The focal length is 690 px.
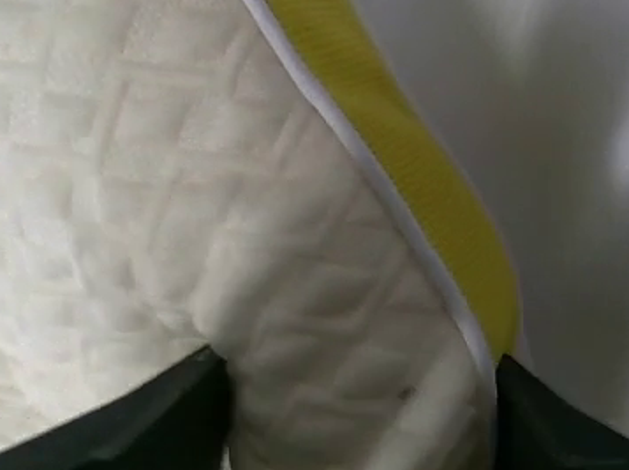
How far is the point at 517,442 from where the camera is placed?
10.4cm

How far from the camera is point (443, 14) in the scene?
14.6 centimetres

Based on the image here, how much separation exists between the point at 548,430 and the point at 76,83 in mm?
110

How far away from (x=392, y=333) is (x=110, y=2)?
82mm

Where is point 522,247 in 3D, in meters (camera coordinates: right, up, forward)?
(0.046, -0.002, 0.151)

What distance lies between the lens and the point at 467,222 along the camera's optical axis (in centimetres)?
12.7

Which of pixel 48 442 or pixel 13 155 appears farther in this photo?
pixel 13 155

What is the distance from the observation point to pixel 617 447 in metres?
0.088

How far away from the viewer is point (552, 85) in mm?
137

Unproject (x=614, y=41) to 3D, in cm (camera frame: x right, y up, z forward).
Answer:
(5.5, 3.6, 12.7)

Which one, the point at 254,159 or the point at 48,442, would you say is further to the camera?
the point at 254,159

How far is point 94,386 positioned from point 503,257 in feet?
0.317

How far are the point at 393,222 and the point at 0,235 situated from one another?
0.098 m

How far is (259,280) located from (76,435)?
43 millimetres

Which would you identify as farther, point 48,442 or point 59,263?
point 59,263

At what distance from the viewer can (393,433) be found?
0.120 meters

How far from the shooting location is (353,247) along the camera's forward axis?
12.2 centimetres

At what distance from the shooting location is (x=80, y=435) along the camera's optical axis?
98mm

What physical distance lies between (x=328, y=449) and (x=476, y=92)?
7.8 centimetres

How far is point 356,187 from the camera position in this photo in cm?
12.1

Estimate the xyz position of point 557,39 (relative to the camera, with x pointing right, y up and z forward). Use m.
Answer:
(0.046, 0.037, 0.133)
